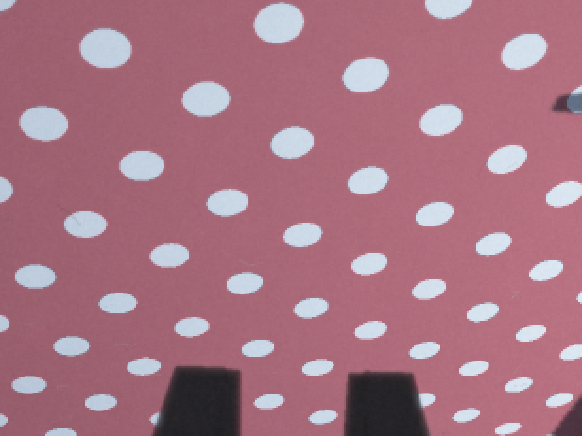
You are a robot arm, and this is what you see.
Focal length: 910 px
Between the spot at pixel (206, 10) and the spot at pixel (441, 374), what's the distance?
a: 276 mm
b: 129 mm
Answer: a
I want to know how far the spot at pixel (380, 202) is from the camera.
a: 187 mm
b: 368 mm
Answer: b
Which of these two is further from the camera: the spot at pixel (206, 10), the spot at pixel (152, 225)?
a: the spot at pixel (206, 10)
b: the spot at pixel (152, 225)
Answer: b
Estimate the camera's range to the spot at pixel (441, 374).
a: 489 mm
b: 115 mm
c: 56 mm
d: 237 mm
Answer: a
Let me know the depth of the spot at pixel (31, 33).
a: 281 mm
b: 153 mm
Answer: a
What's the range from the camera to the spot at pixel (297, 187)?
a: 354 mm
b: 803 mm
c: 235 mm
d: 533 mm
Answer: a
